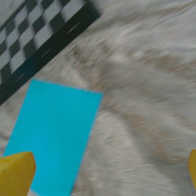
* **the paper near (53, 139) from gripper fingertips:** 222mm
